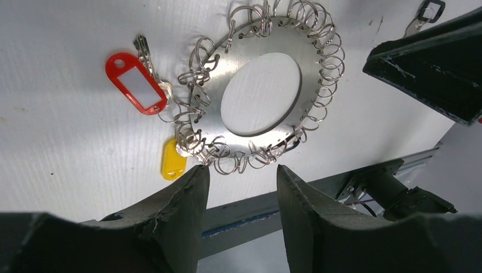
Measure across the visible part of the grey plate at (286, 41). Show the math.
Physical size: about 10.7 cm
Opposite edges: (229, 145), (288, 28)
Size in the image = sqrt((288 - 229)^2 + (145 - 28)^2) = 131 px
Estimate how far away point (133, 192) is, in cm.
20.6
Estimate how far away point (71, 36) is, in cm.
12.3
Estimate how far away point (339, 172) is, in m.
0.375
